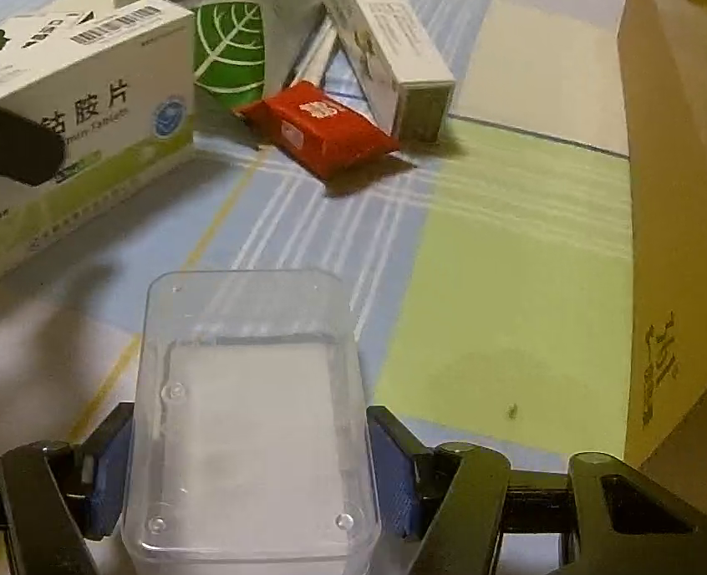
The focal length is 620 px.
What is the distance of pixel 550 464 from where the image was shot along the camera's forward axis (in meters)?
0.17

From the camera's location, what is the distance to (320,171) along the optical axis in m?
0.25

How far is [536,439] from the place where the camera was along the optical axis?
0.589ft

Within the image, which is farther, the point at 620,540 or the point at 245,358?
the point at 245,358

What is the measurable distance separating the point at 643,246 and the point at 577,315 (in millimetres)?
41

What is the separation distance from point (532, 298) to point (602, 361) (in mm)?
35

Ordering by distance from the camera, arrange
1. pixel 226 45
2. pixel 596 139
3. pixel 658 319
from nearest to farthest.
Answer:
pixel 658 319, pixel 226 45, pixel 596 139

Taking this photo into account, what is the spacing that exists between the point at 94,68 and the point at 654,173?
212 mm

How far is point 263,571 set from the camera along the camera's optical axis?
109mm

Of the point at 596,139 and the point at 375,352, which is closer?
the point at 375,352

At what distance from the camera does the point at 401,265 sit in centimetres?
22.5

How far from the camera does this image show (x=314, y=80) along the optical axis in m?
0.30

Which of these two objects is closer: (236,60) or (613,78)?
(236,60)

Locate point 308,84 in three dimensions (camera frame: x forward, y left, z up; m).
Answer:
(0.281, 0.019, 0.094)

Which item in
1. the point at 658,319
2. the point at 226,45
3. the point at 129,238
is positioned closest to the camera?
the point at 658,319

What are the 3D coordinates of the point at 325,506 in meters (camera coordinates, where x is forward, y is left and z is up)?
(0.118, 0.005, -0.043)

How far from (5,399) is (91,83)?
0.358ft

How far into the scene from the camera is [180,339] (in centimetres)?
14.5

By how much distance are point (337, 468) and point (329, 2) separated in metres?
0.28

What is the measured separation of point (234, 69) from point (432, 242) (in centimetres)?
12.3

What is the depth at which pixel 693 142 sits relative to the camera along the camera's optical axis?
0.18m

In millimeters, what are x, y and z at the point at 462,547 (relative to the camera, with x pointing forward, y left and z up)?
(71, -14, -31)

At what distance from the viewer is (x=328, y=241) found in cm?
23.0
